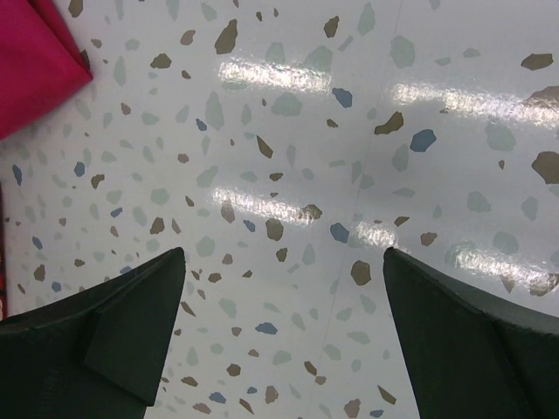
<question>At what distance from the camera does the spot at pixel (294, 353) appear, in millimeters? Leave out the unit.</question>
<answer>283</answer>
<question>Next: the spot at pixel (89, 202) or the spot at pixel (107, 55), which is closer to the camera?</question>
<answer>spot at pixel (107, 55)</answer>
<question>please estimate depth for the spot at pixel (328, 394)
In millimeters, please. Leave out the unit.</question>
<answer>281</answer>
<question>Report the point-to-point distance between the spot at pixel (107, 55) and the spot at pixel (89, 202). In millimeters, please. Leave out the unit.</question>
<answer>132</answer>
